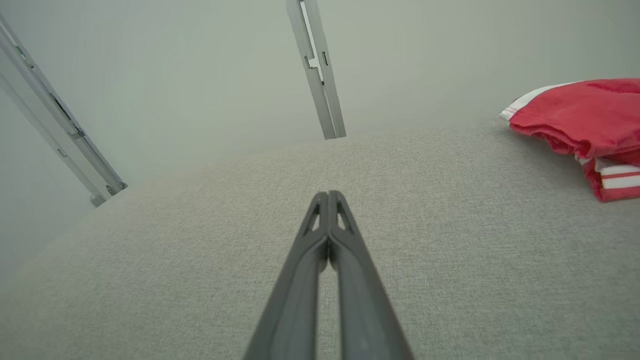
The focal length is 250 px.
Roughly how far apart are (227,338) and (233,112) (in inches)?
30.07

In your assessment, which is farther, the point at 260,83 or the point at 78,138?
the point at 78,138

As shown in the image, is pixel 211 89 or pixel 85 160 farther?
pixel 85 160

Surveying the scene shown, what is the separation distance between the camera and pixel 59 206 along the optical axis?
36.08 inches

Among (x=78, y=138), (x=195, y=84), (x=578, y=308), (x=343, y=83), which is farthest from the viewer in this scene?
(x=78, y=138)

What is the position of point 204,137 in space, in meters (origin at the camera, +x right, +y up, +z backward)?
(-0.434, 0.159, -0.920)

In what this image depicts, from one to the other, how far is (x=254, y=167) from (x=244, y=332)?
0.995ft

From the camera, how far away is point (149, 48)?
0.766 metres

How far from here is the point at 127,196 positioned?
545 mm

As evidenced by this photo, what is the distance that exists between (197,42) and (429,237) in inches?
32.88

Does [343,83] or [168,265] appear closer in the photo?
[168,265]

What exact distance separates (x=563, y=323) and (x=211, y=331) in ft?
0.873

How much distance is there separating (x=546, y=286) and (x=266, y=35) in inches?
30.55

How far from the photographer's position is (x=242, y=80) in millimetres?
776

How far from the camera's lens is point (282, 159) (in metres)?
0.456

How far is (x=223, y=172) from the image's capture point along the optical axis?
1.590 feet

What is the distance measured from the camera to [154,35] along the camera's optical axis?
740mm

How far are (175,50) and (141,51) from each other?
0.415 feet

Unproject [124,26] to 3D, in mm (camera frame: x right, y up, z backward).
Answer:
(-615, 480, -739)

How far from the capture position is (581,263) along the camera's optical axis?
0.176 meters

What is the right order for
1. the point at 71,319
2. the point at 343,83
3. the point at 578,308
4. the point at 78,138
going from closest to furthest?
the point at 578,308
the point at 71,319
the point at 343,83
the point at 78,138

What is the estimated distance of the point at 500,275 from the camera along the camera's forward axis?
18.7cm

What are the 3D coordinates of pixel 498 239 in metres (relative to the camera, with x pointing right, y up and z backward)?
(0.153, -0.052, -0.210)
